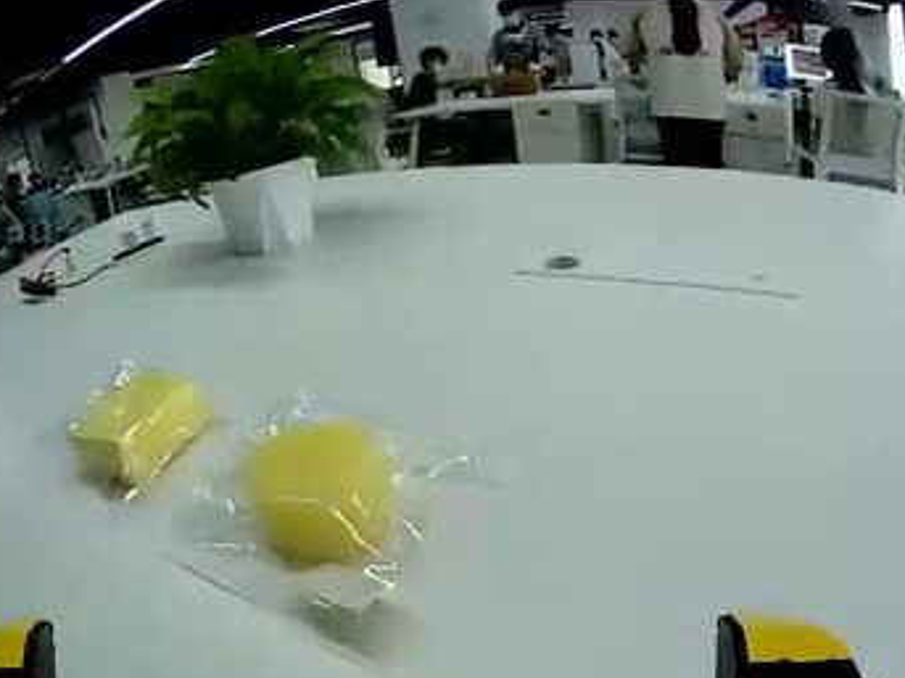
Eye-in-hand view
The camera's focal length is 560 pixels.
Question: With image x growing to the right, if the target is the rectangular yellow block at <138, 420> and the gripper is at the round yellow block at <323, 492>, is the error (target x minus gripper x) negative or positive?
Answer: Negative

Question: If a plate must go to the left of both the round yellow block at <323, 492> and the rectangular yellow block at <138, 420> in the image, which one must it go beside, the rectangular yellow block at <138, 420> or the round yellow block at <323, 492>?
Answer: The rectangular yellow block

